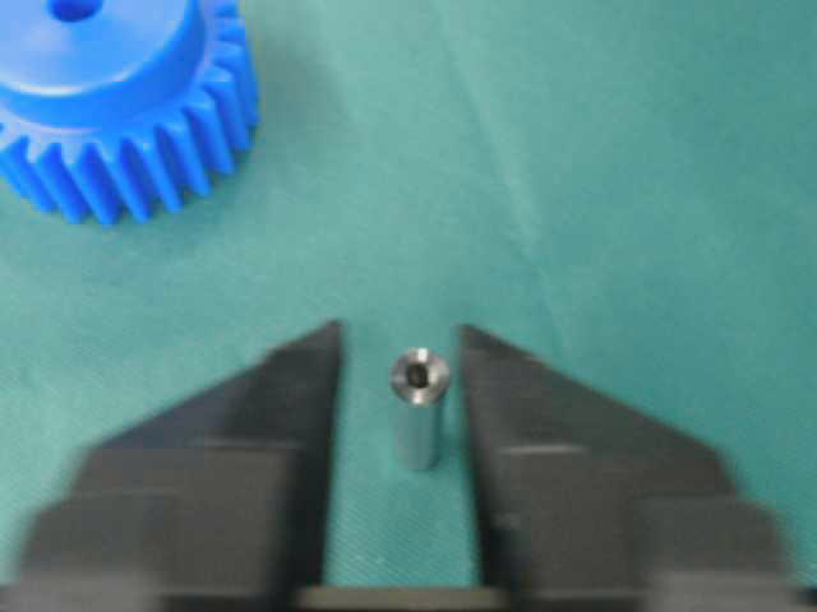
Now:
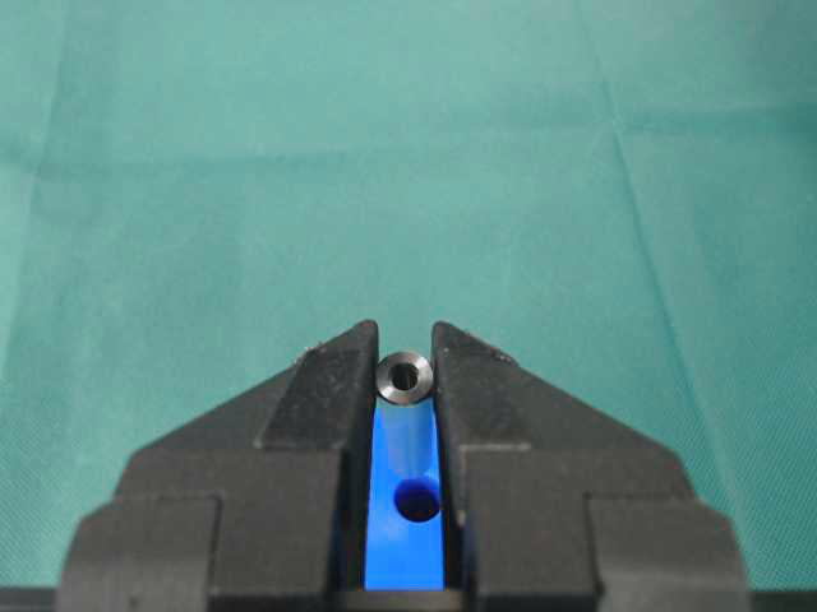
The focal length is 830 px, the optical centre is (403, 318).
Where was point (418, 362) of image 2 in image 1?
moved
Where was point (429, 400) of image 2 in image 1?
moved
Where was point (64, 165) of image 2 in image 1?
out of view
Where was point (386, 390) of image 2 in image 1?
moved
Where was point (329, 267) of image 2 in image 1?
out of view
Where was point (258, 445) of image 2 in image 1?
on the gripper
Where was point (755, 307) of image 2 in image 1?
out of view
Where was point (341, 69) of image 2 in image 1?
out of view
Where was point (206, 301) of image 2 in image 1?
out of view
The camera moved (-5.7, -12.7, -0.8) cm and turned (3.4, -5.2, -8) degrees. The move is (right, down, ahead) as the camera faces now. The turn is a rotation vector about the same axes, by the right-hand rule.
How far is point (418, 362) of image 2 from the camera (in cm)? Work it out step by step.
Match in image 1: it moved, so can't triangulate
Depth by eye ~ 14.7 cm
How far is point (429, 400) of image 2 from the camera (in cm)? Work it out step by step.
Match in image 1: it moved, so can't triangulate
Depth by eye ~ 14.7 cm
